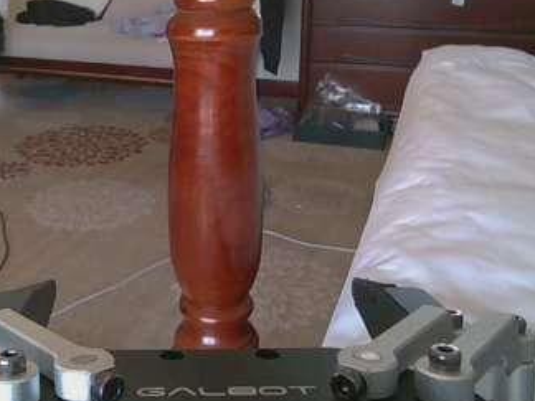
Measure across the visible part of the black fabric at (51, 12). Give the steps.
Actual size ≈ 42.7 cm
Opposite edges: (22, 12), (93, 12)
Size in pixels = 93 - 22 = 71 px
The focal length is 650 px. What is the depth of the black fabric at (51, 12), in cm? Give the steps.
Depth = focal length × actual size / size in pixels = 650 × 42.7 / 71 = 390.9 cm
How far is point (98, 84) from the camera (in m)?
4.013
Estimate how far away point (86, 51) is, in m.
3.408
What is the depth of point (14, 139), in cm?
301.4
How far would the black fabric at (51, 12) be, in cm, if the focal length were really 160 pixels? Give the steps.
Depth = focal length × actual size / size in pixels = 160 × 42.7 / 71 = 96.2 cm
